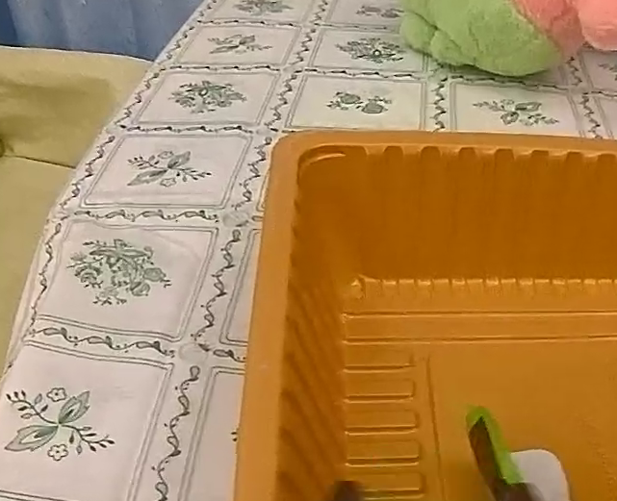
Q: Which is closest to the camera between point x=28, y=426 and point x=260, y=106?
A: point x=28, y=426
Q: Point x=585, y=199: more than 220 mm from the lens or not? (Y/N)
A: Y
Q: Need depth of point x=497, y=186 from the camera. Give it in millimetres.
A: about 309 mm
